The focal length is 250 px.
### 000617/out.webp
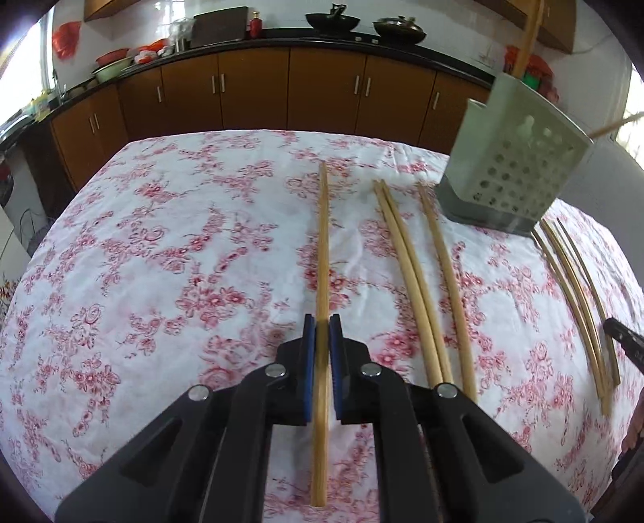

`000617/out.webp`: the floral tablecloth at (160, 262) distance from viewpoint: 14.2 centimeters.
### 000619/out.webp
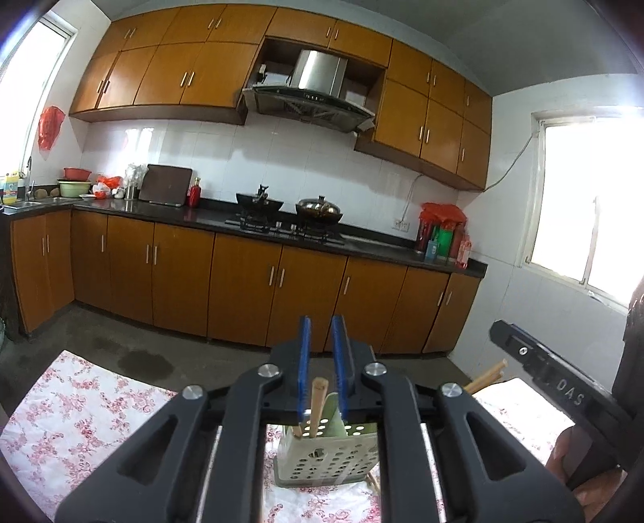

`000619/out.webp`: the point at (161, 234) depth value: 114.3 centimeters.
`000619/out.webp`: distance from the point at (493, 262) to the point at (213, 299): 195.9 centimeters.
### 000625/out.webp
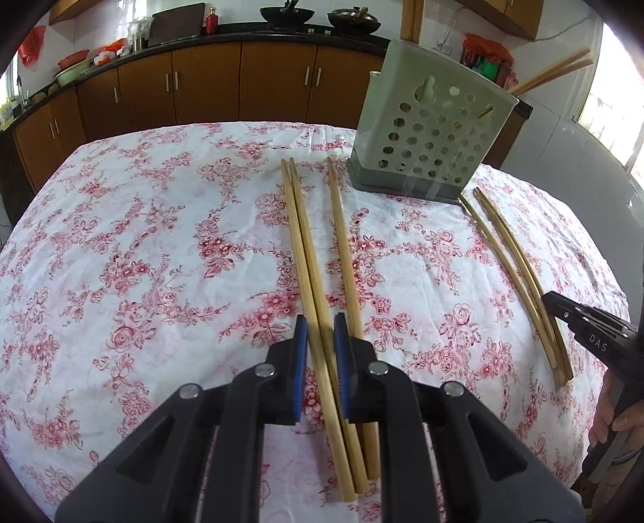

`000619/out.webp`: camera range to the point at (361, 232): 193.1 centimeters.
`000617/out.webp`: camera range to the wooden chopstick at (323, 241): 16.4 centimeters.
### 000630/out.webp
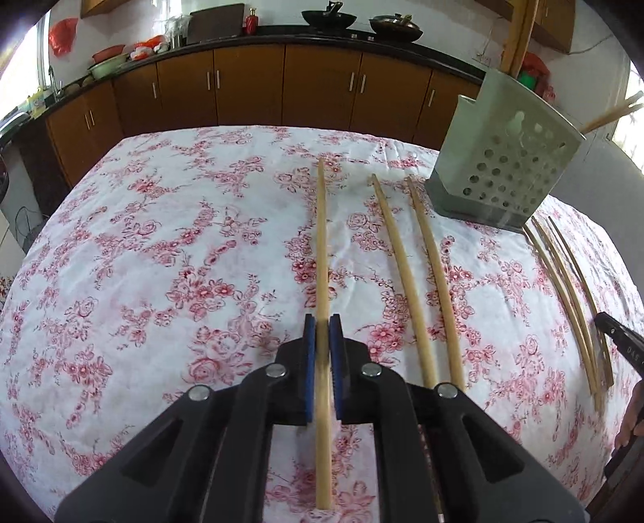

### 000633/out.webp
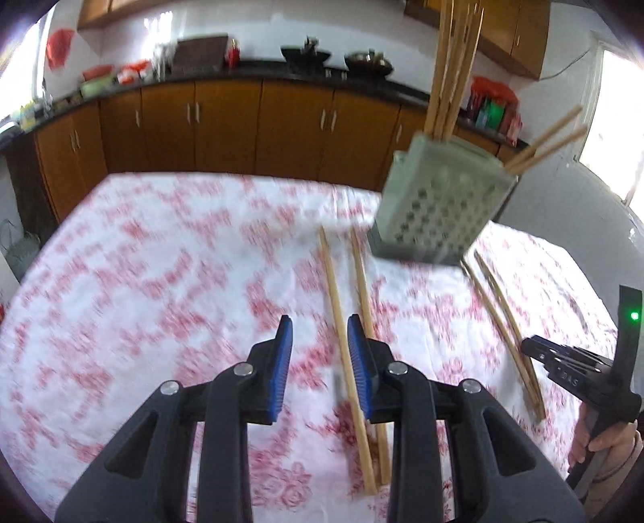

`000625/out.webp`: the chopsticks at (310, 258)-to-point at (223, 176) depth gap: 4.2 centimeters.
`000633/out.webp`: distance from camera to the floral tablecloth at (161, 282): 18.6 centimeters.
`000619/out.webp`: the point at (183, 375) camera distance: 104.5 centimeters.
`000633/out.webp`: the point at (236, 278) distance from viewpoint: 20.8 centimeters.
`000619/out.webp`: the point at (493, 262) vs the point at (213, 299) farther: The point at (493, 262).
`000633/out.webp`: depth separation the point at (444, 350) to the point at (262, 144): 102.7 centimeters.
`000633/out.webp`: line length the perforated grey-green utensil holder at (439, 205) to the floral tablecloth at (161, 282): 26.8 centimeters.
